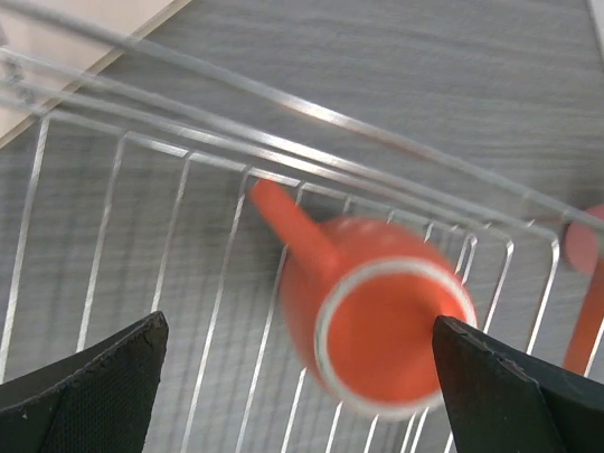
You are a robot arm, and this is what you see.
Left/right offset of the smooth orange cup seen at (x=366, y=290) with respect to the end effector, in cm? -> right 2.0
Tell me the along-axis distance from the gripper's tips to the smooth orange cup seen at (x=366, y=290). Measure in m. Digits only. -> 0.006
